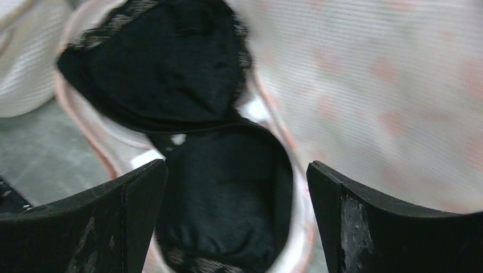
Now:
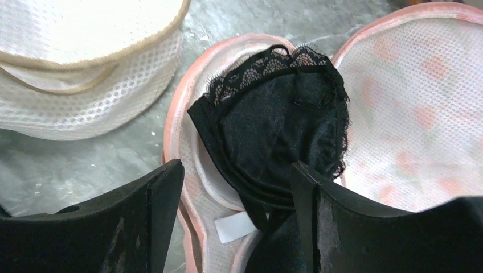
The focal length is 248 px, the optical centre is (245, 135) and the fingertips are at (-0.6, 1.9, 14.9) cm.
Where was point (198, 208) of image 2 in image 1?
[112, 151]
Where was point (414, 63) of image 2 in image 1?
out of view
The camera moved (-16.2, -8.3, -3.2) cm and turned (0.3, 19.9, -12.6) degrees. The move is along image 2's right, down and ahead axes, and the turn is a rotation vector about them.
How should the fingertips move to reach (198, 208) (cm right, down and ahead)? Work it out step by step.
Match in image 1: (112, 151)
Lens distortion: small
Corrected for the turn = (112, 151) rotated by (-0.3, -19.9, 12.6) degrees = (-31, 107)
Parallax in x = -31 - 198 = -229 px
Pixels from centre = -31 - 245 = -276 px
Depth = (focal length * move right - pixels from centre * move ahead) / parallax = (248 * (-16.2) - (-276) * (-3.2)) / (-229) = (-4017.6 - 883.2) / (-229) = -4900.8 / (-229) = 21.4 cm
Right of the camera = (x - centre x) * depth / focal length = (198 - 245) * 21.4 / 248 = -4.1 cm
Down from the camera = (y - centre y) * depth / focal length = (208 - 135) * 21.4 / 248 = 6.3 cm
Offset = (right, down, depth) - fingertips = (-4.1, 6.3, 21.4) - (-0.6, 1.9, 14.9) = (-3.5, 4.4, 6.5) cm
Between the fingers? no
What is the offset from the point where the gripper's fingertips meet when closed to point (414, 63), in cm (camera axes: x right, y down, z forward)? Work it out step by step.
Match in image 1: out of view, so can't triangulate
Estimated depth ~ 23.3 cm
Right of the camera = (x - centre x) * depth / focal length = (414 - 245) * 23.3 / 248 = 15.9 cm
Down from the camera = (y - centre y) * depth / focal length = (63 - 135) * 23.3 / 248 = -6.8 cm
Offset = (right, down, depth) - fingertips = (15.9, -6.8, 23.3) - (-0.6, 1.9, 14.9) = (16.5, -8.7, 8.4) cm
Between the fingers? no
